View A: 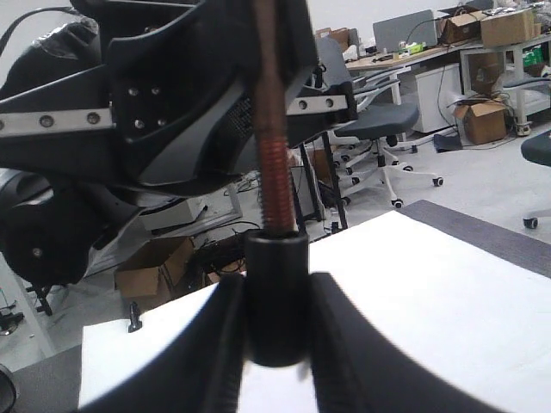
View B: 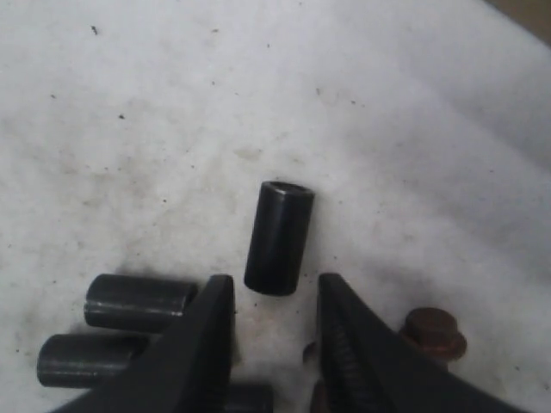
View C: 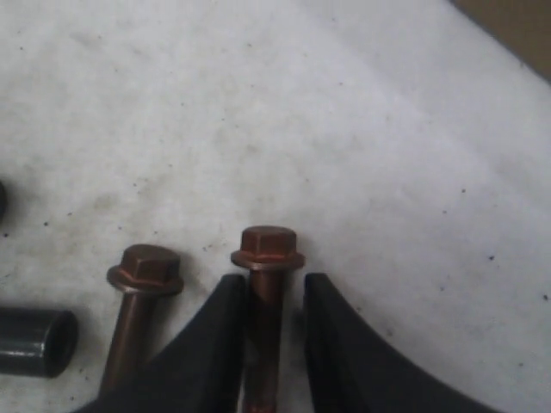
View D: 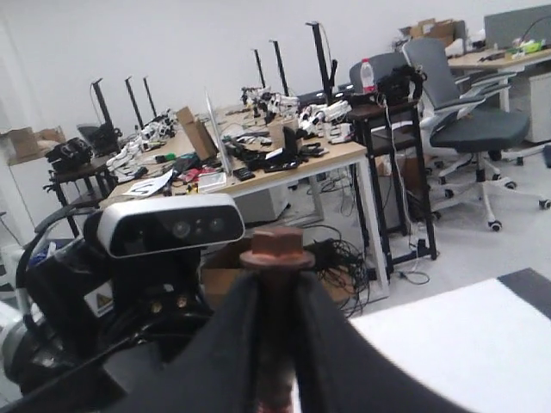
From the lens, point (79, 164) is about 2.49 meters away.
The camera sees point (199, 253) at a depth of 0.25 meters.
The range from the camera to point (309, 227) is 2.96 meters.
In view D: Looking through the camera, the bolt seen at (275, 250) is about 0.11 meters away.
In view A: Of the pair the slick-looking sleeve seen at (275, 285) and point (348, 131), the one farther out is point (348, 131).
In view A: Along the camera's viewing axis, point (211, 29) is 0.12 meters out.
